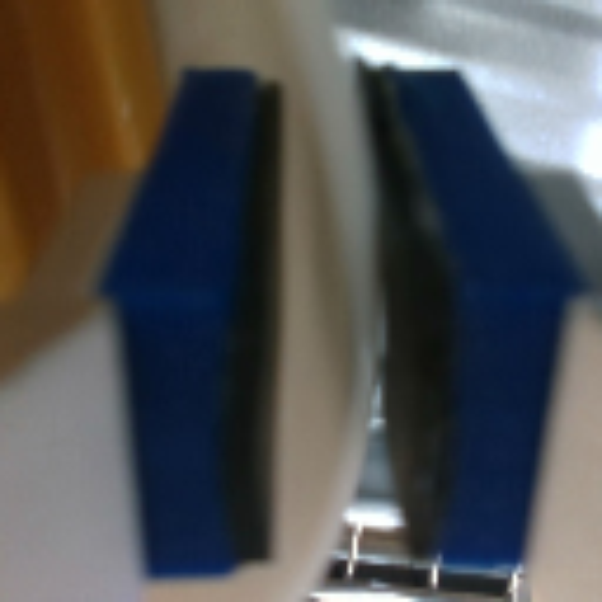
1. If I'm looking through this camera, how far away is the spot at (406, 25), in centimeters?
around 20.0cm
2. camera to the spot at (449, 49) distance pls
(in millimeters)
around 203mm
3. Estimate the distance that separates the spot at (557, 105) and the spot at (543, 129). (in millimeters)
around 8mm
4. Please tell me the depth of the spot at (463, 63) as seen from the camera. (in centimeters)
around 20.4cm
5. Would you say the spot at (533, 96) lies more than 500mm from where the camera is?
no
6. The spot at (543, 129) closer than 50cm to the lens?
yes
